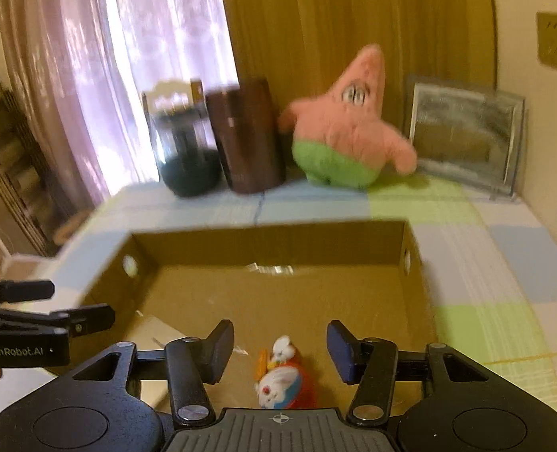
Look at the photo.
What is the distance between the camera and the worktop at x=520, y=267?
285 millimetres.
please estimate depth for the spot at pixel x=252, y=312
305 millimetres.
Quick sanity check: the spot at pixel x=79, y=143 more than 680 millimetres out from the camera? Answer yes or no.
Yes
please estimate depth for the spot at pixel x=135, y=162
I'd estimate 1580 millimetres.
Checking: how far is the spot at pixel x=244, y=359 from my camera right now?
Approximately 259 millimetres.
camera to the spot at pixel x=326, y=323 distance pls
It's about 280 millimetres away.
